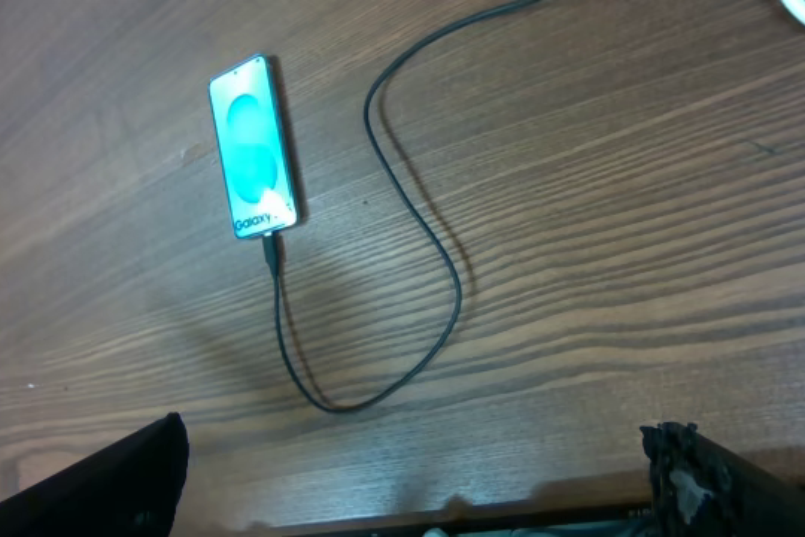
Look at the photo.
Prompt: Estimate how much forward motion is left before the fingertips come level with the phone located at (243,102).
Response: 36.1 cm

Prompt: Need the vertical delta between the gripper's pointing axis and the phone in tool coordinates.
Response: up 2.9 cm

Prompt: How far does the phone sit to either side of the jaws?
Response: left 15.3 cm

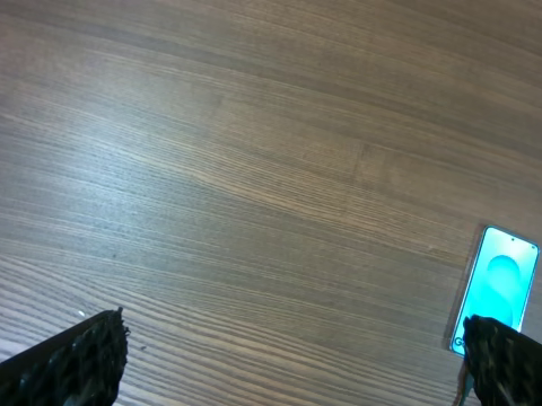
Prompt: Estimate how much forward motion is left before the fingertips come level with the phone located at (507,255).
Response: 27.3 cm

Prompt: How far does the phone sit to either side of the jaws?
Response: right 23.0 cm

